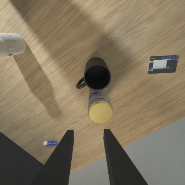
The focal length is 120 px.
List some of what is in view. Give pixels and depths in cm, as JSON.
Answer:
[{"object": "mug", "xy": [95, 75], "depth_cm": 39.4}, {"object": "battery", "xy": [50, 143], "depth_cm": 49.9}, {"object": "card", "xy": [163, 64], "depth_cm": 38.5}, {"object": "can", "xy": [99, 106], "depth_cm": 30.4}]

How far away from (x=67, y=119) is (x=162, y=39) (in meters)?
0.40

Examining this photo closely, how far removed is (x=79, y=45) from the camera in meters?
0.36

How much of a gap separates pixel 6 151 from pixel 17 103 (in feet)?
0.88

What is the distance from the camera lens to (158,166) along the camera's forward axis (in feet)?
4.92

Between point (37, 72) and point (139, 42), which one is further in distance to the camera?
point (37, 72)

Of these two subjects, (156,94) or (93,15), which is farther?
(156,94)

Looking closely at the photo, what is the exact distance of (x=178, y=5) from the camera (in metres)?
0.32

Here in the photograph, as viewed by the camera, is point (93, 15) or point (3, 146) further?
point (3, 146)

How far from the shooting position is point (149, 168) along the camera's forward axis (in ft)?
4.97

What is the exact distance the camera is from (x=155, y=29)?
0.35 metres

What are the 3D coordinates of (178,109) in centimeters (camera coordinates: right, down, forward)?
(31.2, 6.2, 45.3)

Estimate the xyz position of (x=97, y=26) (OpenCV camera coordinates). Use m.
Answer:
(0.014, -0.180, 0.342)

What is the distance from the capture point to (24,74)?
395mm

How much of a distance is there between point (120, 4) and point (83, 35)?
0.12 meters

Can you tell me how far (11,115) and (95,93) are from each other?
13.26 inches

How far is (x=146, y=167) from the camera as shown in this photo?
150.6cm

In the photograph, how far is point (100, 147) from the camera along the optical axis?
20.72 inches
